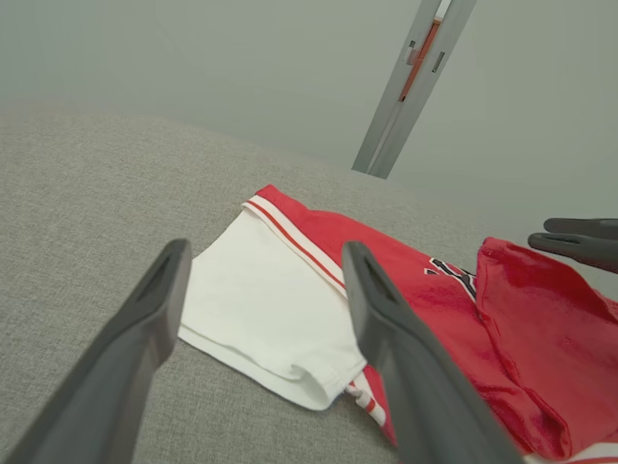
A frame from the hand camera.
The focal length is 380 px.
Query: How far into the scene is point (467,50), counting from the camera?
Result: Looking through the camera, point (467,50) is about 0.691 meters away.
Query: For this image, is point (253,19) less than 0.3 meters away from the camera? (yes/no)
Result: no
